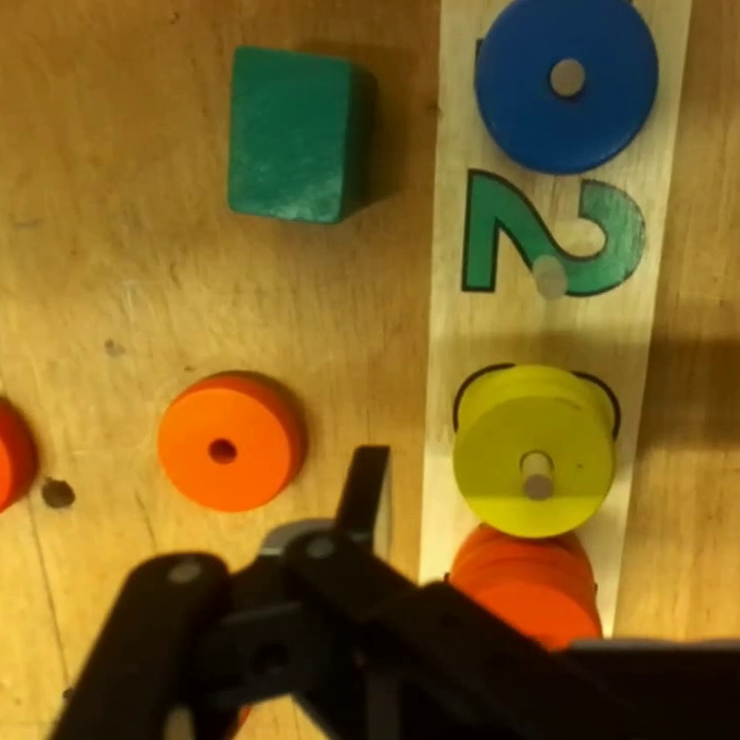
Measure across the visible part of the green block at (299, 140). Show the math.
Actual size ≈ 3.2 cm
Endpoints: (293, 220), (307, 53)
Size in pixels = √((307 - 293)² + (220 - 53)²) = 168 px
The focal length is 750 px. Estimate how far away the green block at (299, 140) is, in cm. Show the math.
Distance from the camera = focal length · actual size / size in pixels = 750 · 3.2 / 168 = 14.3 cm
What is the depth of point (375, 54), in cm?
17.4
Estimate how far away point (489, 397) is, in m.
0.177
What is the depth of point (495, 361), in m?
0.194
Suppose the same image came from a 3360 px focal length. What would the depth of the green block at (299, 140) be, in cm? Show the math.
Distance from the camera = focal length · actual size / size in pixels = 3360 · 3.2 / 168 = 64.0 cm
